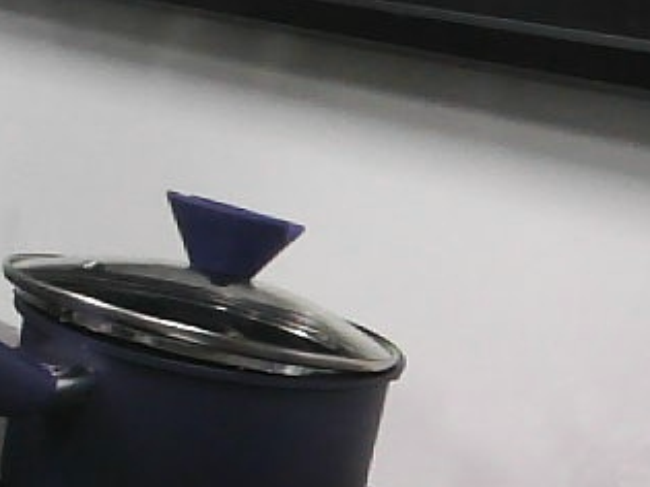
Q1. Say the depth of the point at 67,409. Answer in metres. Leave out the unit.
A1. 0.397

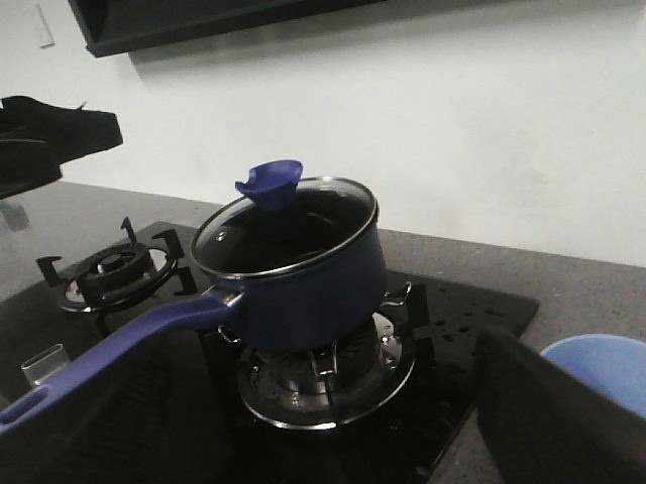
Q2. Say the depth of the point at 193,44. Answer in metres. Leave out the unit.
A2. 0.839

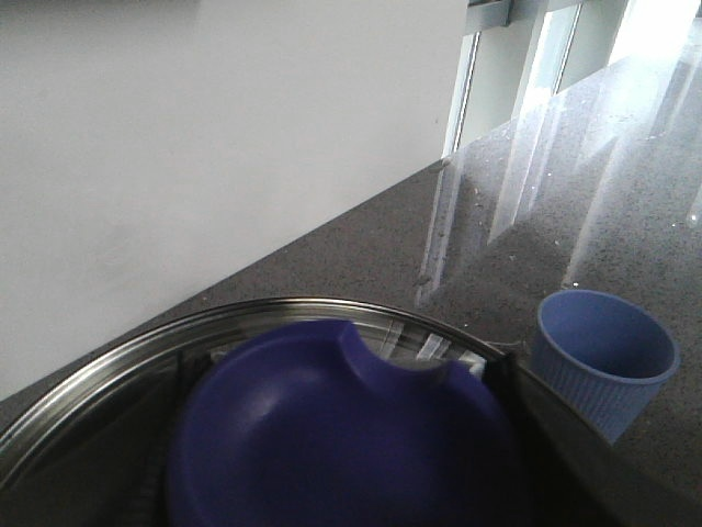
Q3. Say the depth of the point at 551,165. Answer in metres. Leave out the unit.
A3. 0.797

